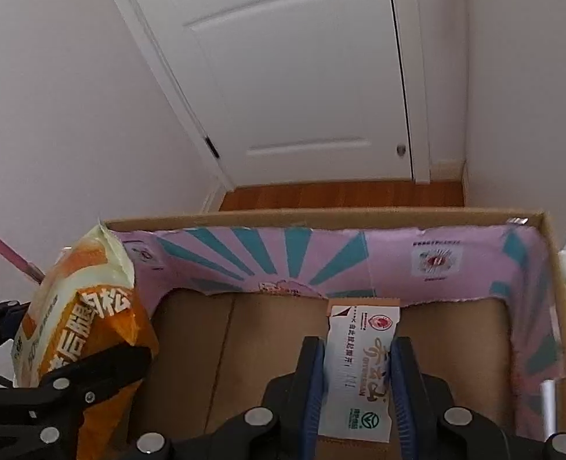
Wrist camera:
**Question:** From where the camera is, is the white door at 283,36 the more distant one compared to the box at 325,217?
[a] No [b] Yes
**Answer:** b

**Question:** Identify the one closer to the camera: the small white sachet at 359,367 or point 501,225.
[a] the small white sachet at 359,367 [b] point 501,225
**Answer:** a

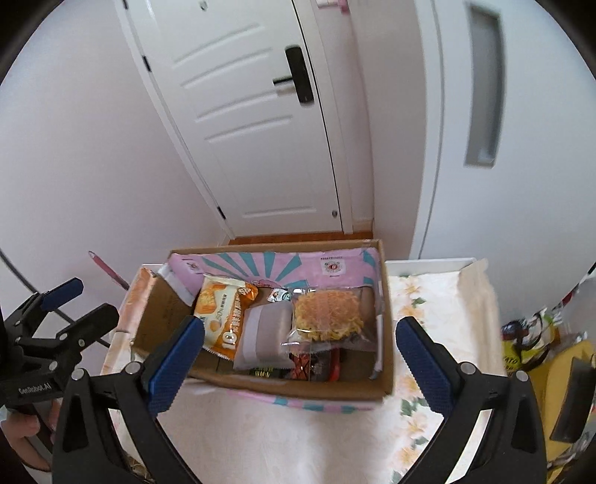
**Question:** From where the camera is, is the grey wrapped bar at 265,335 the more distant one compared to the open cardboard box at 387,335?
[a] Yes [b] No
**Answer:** a

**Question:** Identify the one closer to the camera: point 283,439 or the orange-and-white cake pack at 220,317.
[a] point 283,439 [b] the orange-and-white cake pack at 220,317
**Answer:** a

